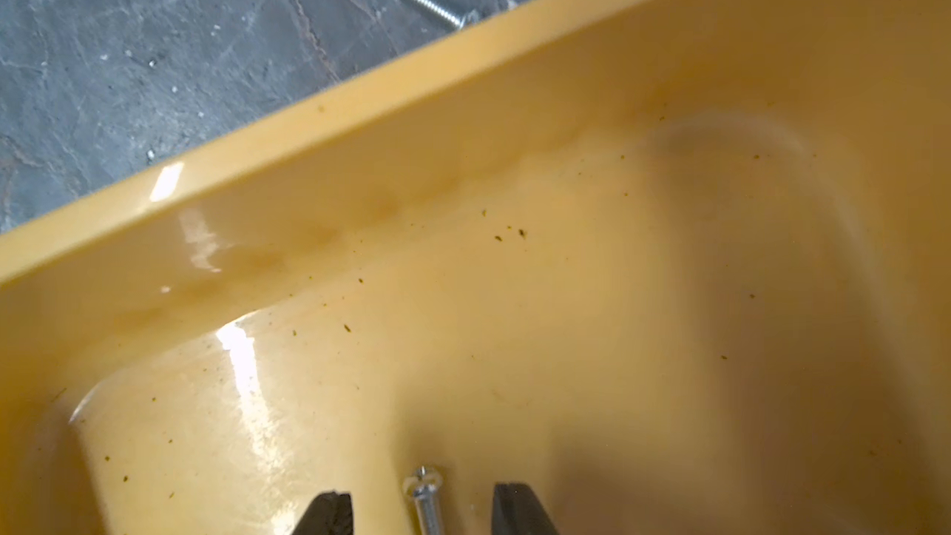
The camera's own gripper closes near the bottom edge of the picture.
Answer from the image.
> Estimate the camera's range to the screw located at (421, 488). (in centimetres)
I'd say 12.4 cm.
